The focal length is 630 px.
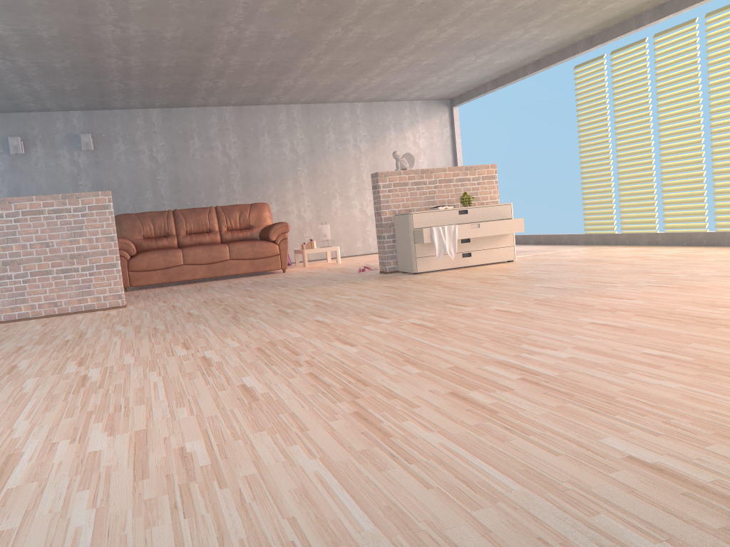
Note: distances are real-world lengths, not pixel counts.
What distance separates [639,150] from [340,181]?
15.3ft

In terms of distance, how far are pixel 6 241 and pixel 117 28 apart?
82.2 inches

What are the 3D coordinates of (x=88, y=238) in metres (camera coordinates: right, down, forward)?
(-2.44, -0.31, 5.59)

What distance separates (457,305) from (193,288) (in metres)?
4.09

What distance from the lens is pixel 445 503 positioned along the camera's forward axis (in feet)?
4.20

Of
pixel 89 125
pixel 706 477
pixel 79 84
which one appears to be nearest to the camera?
pixel 706 477

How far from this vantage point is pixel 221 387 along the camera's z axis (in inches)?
95.2

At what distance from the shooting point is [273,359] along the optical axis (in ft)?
9.34

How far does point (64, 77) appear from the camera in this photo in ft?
23.0

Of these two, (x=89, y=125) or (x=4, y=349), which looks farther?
(x=89, y=125)

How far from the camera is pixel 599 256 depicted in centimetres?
631

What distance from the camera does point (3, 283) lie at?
5.38 m

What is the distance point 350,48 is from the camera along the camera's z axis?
6.94 metres

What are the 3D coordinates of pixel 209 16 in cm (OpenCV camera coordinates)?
(-136, -224, 551)

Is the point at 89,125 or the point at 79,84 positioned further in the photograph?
the point at 89,125

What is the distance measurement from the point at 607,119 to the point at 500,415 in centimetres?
649

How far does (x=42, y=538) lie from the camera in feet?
4.25

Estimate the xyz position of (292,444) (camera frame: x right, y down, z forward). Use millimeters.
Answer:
(-196, 464, 1717)

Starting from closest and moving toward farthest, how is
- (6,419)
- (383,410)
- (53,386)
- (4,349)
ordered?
1. (383,410)
2. (6,419)
3. (53,386)
4. (4,349)

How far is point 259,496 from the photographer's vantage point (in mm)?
1402

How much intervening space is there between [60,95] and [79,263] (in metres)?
3.35

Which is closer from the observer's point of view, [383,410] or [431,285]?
[383,410]

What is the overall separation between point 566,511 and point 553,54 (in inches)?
311
